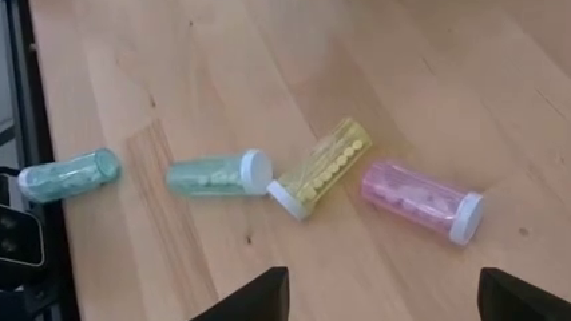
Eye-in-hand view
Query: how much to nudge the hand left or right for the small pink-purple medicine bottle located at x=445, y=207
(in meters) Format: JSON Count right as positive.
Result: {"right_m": 0.036}
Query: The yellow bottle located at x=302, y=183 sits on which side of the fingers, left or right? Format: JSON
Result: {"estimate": "left"}
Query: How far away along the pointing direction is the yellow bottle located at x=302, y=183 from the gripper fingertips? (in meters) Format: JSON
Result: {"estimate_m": 0.138}
